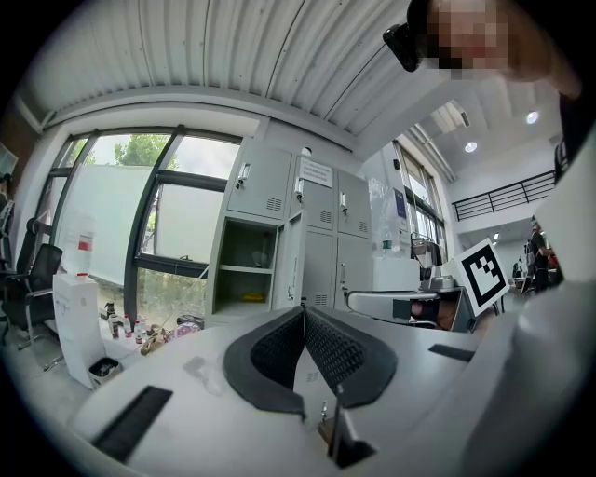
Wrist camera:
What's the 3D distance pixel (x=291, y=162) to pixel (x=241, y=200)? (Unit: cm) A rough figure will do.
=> approximately 36 centimeters
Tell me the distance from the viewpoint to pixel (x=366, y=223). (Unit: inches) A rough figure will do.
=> approximately 35 inches
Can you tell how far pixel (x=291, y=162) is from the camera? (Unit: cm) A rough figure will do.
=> approximately 74 centimeters
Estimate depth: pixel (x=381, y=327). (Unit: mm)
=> approximately 68 millimeters
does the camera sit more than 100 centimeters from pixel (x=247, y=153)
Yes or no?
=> no
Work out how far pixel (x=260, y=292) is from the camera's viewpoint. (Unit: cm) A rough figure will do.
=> approximately 92 centimeters
